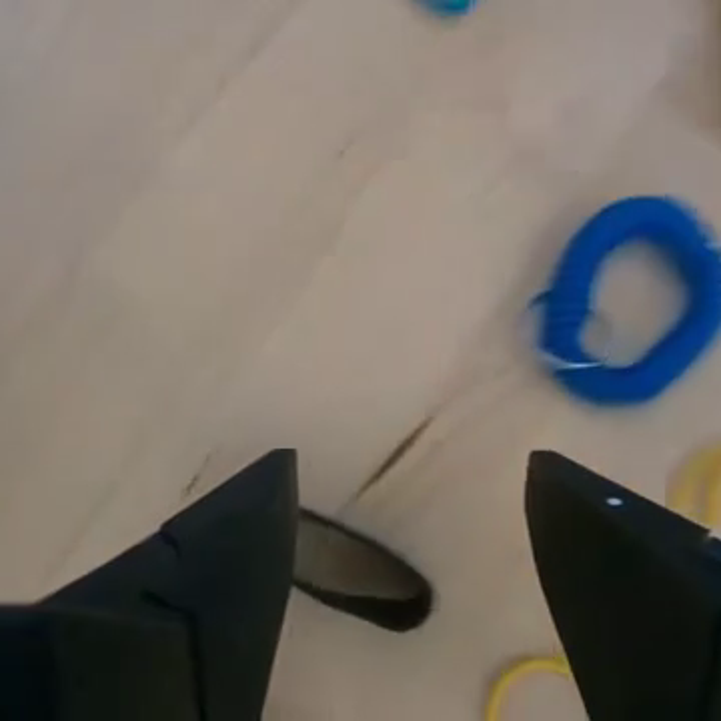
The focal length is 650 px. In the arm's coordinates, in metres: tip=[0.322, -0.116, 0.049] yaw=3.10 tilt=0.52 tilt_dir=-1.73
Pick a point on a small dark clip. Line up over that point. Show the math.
Small dark clip: at (355, 571)
Spot straight below the gripper: (376, 478)
Error right in the picture ≈ -0.006 m
Error up in the picture ≈ -0.023 m
Picture right, in the arm's axes = (cos(yaw), sin(yaw)) = (cos(3.10), sin(3.10)) = (-0.999, 0.042)
Picture up, in the arm's axes = (-sin(yaw), cos(yaw)) = (-0.042, -0.999)
Move = error right × picture right + error up × picture up = -0.006 × (-0.999, 0.042) + (-0.023) × (-0.042, -0.999) = (0.007, 0.023) m
New position = tip + move = (0.322, -0.116) + (0.007, 0.023) = (0.329, -0.093) m
Distance to move = √(0.007² + 0.023²) = 0.024 m
Lined up already (within 0.02 m)? 0.024 ≥ 0.02, so no
